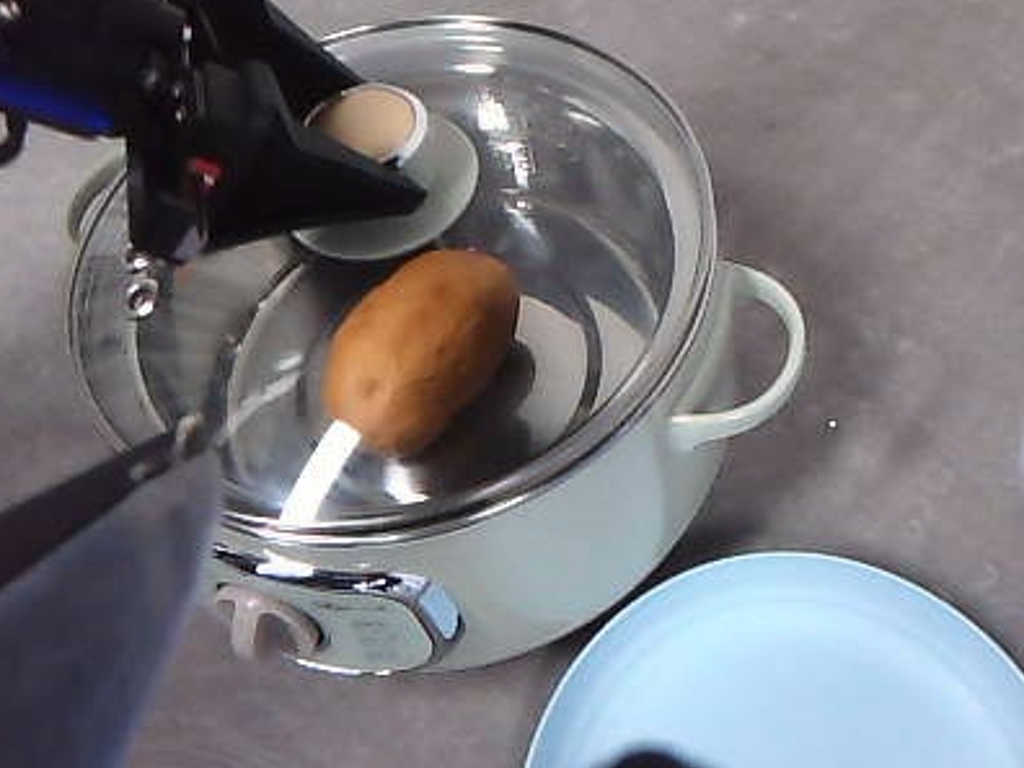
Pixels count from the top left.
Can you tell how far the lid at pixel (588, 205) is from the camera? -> approx. 51.1 centimetres
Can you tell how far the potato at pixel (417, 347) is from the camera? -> approx. 45.3 centimetres
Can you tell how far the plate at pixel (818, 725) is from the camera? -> approx. 44.6 centimetres
